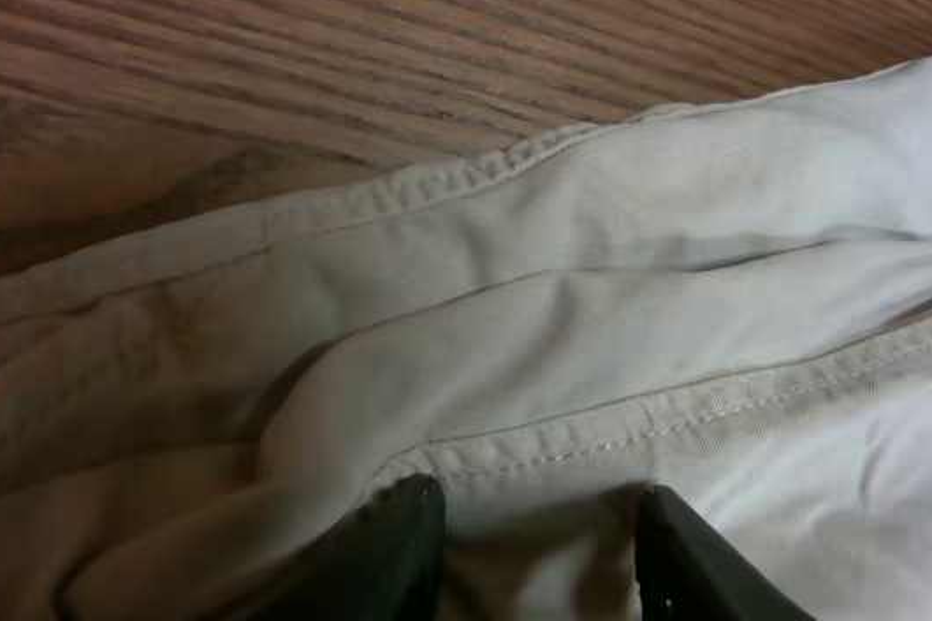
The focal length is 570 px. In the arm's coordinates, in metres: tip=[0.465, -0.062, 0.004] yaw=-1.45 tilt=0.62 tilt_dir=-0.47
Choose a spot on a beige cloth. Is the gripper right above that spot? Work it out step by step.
Beige cloth: at (746, 301)
Going straight down, the gripper lands at: (532, 504)
Offset right in the image: about 0.047 m
Offset up in the image: about 0.037 m
Image right, in the arm's axes = (cos(yaw), sin(yaw)) = (cos(-1.45), sin(-1.45)) = (0.121, -0.993)
Image up, in the arm's axes = (-sin(yaw), cos(yaw)) = (0.993, 0.121)
Move = offset right * image right + offset up * image up = 0.047 * (0.121, -0.993) + 0.037 * (0.993, 0.121) = (0.042, -0.042) m
New position = tip + move = (0.465, -0.062) + (0.042, -0.042) = (0.507, -0.104) m
Length of the move = sqrt(0.042^2 + (-0.042)^2) = 0.059 m
Lined up (within 0.02 m)? 0.059 >= 0.02, so no
